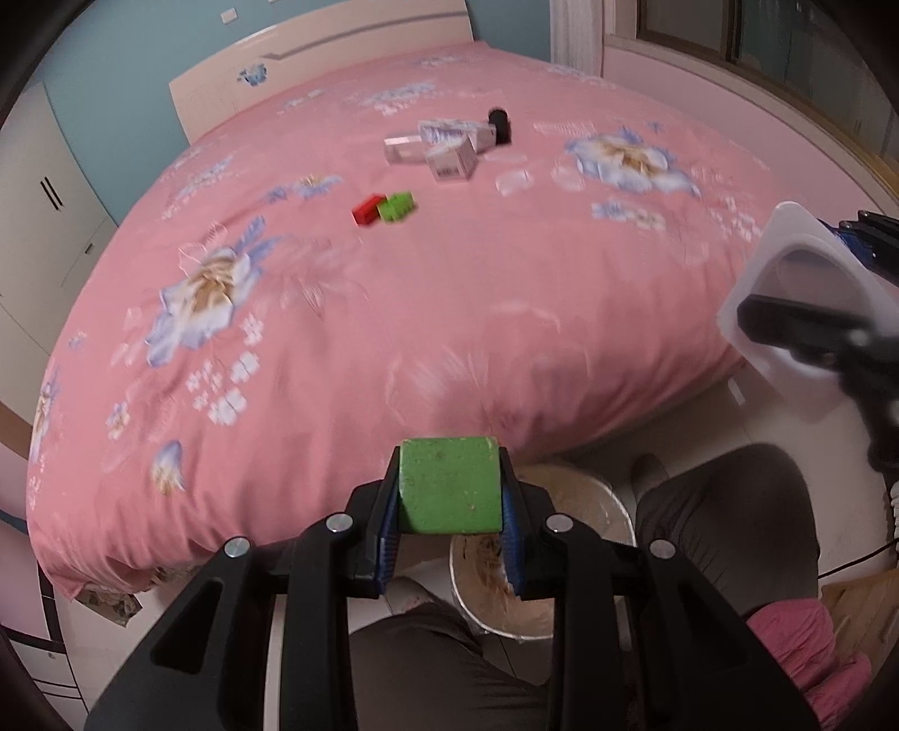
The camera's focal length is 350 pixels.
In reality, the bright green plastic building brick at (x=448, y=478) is 3 centimeters wide.
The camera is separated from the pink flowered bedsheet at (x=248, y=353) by 26 centimeters.
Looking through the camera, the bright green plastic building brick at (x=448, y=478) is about 9 centimeters away.
